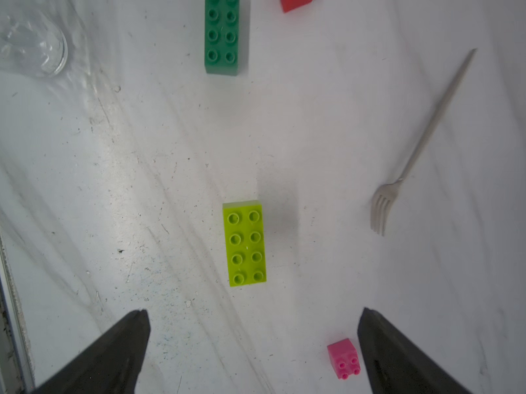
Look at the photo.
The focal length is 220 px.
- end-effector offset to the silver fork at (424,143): Right: 0.202 meters, up: 0.024 meters and forward: 0.200 meters.
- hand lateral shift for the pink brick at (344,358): Right: 0.114 meters.
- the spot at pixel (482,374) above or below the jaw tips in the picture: Below.
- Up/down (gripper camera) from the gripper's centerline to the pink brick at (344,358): Down.
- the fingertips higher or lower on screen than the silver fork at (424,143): Lower.
